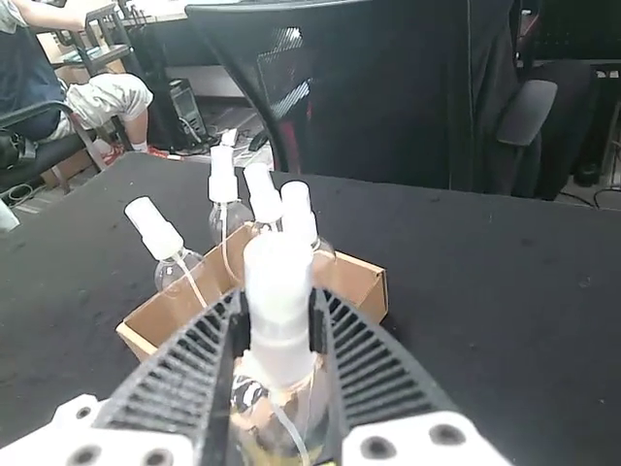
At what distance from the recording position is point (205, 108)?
2342mm

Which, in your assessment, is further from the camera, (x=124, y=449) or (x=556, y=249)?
(x=556, y=249)

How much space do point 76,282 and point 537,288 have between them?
427 millimetres

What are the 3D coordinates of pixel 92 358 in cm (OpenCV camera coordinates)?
(-17.8, 10.9, 37.2)

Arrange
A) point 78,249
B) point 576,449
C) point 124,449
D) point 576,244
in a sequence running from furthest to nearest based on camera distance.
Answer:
point 78,249
point 576,244
point 576,449
point 124,449

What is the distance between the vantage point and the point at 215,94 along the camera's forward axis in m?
2.281

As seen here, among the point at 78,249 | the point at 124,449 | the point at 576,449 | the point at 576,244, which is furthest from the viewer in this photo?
the point at 78,249

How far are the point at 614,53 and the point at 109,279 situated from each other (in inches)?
50.54

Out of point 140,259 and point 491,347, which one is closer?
point 491,347

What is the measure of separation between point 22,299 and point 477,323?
0.433 metres

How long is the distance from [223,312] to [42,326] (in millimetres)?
370

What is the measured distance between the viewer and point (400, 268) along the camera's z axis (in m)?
0.377

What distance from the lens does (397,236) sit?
1.332 ft

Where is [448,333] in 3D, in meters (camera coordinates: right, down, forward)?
(0.107, 0.076, 0.321)

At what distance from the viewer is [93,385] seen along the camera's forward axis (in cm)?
35.0

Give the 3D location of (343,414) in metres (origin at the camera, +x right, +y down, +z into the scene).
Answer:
(0.008, 0.037, 0.088)

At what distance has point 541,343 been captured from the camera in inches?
11.90

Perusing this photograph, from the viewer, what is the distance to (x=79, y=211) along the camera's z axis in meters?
0.553

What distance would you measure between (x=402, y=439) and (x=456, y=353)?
10.02 inches

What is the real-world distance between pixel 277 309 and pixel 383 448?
0.182 ft

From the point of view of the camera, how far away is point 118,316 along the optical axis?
0.402 m

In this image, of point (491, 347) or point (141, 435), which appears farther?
point (491, 347)

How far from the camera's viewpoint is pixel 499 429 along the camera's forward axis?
26.6 cm
